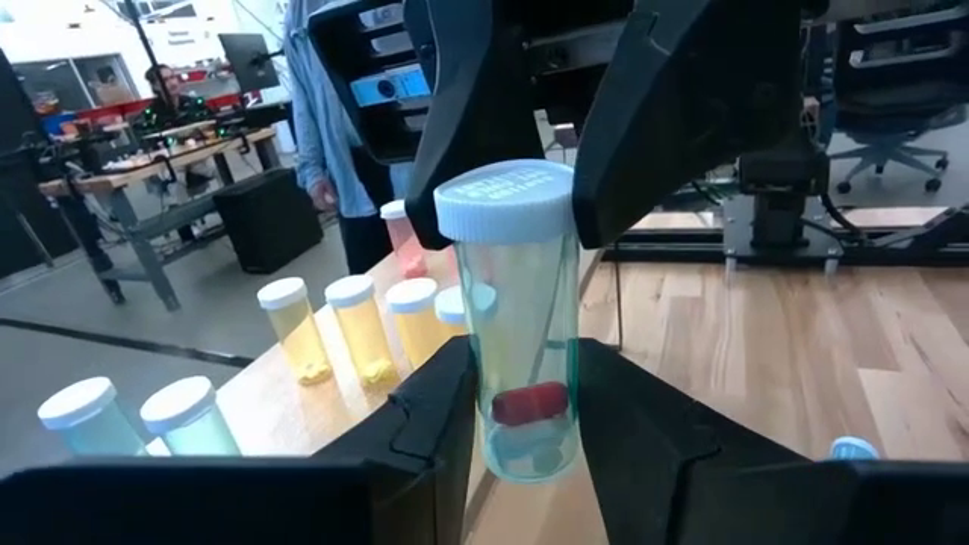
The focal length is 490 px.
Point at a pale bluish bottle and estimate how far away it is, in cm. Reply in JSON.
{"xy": [503, 205], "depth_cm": 7.8}
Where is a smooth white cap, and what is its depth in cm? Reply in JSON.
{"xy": [179, 403], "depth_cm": 19.4}
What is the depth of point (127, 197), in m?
2.861
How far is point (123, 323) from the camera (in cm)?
291.1
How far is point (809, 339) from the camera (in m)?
0.473
